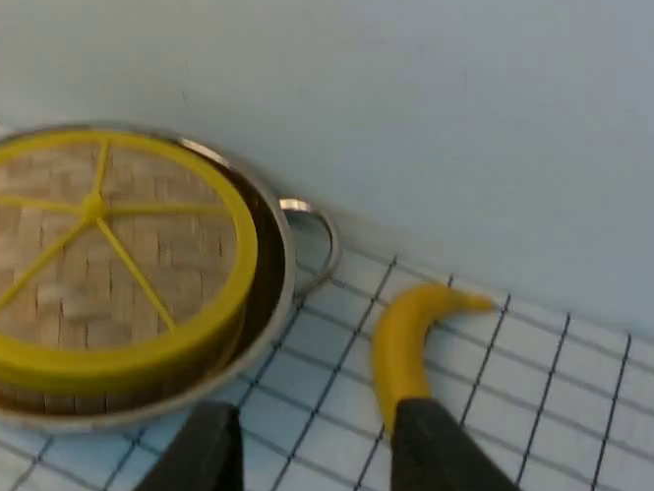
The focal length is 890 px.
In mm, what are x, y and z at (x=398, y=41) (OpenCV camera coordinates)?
(48, -136, 597)

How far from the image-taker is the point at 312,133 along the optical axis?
67.9 centimetres

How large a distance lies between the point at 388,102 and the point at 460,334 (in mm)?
186

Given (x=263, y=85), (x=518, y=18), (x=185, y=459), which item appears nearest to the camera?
(x=185, y=459)

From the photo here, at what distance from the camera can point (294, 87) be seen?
65.3 cm

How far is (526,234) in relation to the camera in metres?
0.677

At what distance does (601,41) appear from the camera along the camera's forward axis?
551mm

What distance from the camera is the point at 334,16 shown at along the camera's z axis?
0.599m

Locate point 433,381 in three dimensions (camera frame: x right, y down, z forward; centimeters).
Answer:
(7.7, 9.9, 65.2)

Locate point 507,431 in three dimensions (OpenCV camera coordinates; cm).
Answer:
(12.6, 13.0, 63.2)

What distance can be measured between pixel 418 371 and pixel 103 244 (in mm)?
230

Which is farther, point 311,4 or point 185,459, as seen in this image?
point 311,4

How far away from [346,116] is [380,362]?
0.594ft

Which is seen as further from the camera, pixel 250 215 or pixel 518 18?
pixel 250 215

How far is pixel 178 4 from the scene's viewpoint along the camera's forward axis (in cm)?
63.5

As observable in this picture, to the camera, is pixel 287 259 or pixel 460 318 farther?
pixel 460 318

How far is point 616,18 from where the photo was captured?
53.8 centimetres

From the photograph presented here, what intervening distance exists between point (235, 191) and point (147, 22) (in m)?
0.145

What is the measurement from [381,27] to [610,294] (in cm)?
27.4

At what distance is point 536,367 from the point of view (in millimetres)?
674

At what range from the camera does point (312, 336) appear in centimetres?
66.8

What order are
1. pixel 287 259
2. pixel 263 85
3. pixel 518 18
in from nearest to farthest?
pixel 518 18 → pixel 287 259 → pixel 263 85

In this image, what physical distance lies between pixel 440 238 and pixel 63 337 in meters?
0.313
